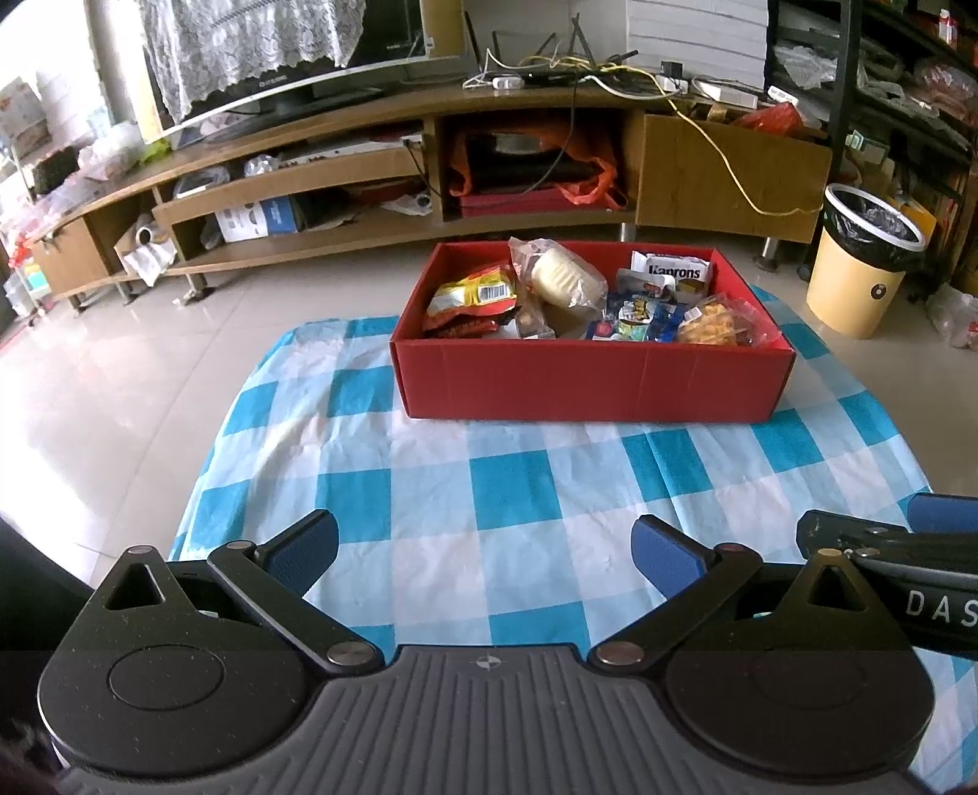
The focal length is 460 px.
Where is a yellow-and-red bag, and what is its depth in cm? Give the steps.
Position in the image: (471, 297)
Edges: (429, 304), (513, 285)
Apparent span = √((513 − 429)² + (304 − 285)²) = 86 px
Actual span ≈ 6.8 cm
Distance from the camera = focal length × actual span ÷ apparent span = 460 × 6.8 ÷ 86 = 36.4 cm
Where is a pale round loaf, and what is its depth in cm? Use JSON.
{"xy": [566, 282], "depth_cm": 33.8}
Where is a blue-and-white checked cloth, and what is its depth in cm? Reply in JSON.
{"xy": [508, 502], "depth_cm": 28.9}
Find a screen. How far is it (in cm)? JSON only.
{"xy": [296, 72], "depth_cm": 75.2}
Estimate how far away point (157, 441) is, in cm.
71.8
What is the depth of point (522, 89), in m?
0.711
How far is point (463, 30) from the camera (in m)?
0.710
